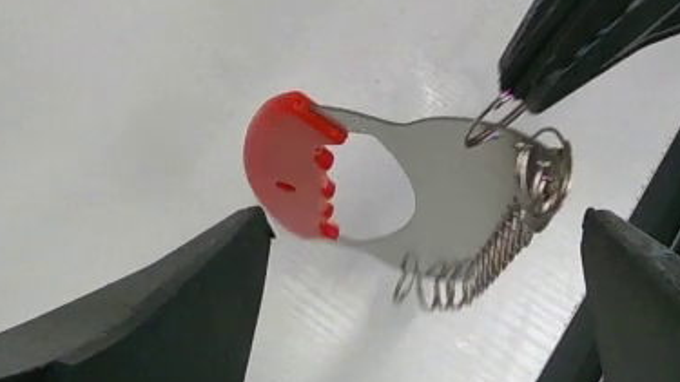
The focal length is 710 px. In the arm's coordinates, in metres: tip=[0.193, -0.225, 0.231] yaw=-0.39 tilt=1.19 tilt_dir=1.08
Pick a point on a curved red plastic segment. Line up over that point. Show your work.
Curved red plastic segment: at (291, 131)
Spot straight below the gripper: (327, 298)
Gap right in the image ~ -0.027 m
Gap up in the image ~ 0.031 m
Image right, in the arm's axes = (cos(yaw), sin(yaw)) = (cos(-0.39), sin(-0.39)) = (0.925, -0.380)
Image up, in the arm's axes = (-sin(yaw), cos(yaw)) = (0.380, 0.925)
Move = gap right * image right + gap up * image up = -0.027 * (0.925, -0.380) + 0.031 * (0.380, 0.925) = (-0.013, 0.039) m
Goal = tip + move = (0.193, -0.225) + (-0.013, 0.039) = (0.180, -0.186) m
Length of the move = sqrt((-0.013)**2 + 0.039**2) = 0.041 m
Lined up to begin with (within 0.02 m)? 0.041 >= 0.02, so no
